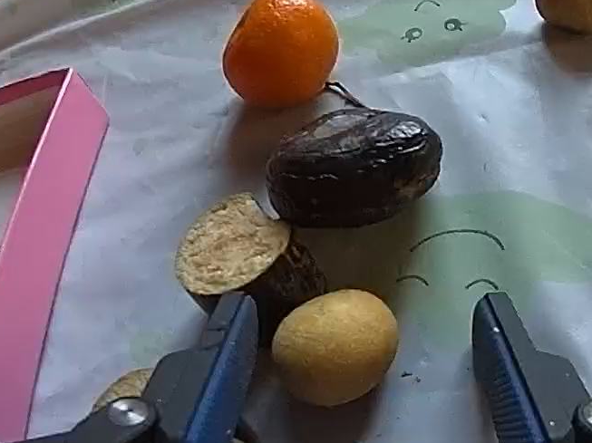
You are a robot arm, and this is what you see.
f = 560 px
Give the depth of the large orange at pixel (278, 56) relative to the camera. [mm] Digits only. 172
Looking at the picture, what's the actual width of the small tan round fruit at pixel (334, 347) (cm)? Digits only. 2.8
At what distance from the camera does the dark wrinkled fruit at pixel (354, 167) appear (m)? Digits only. 0.128
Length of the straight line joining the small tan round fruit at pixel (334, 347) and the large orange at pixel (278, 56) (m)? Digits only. 0.096
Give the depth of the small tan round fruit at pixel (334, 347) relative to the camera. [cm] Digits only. 11.2
